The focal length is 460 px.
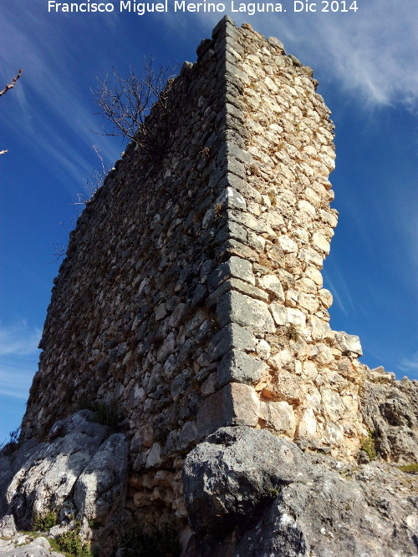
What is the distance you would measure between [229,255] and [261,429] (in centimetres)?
129

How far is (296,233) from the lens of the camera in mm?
3988

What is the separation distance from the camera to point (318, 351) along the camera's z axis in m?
3.59

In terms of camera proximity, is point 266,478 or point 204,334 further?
point 204,334

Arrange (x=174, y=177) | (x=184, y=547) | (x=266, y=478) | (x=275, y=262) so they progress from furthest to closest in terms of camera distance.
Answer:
(x=174, y=177) > (x=275, y=262) > (x=184, y=547) > (x=266, y=478)

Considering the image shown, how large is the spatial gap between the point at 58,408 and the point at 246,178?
13.0 feet

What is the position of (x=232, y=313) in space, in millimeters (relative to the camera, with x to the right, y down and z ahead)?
(160, 236, 3086)

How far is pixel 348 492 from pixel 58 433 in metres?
3.15

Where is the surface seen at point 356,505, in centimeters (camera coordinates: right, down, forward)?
(68, 105, 212)

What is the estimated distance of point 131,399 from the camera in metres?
4.23

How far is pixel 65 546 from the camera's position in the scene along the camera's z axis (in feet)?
10.1

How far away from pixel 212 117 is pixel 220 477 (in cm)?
329

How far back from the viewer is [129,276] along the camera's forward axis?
5363 millimetres

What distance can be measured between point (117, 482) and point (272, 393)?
1.50 meters

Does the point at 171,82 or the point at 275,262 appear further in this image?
the point at 171,82

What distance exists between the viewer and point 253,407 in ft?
9.36

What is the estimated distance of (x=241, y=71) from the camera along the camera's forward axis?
447cm

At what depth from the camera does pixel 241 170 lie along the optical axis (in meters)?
3.84

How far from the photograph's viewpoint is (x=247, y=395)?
287 centimetres

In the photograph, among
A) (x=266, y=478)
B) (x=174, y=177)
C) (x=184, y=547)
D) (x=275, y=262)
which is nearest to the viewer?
(x=266, y=478)

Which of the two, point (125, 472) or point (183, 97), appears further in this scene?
point (183, 97)

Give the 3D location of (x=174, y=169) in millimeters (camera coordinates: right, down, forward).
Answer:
(-383, -1201, 5062)

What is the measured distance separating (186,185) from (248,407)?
246cm
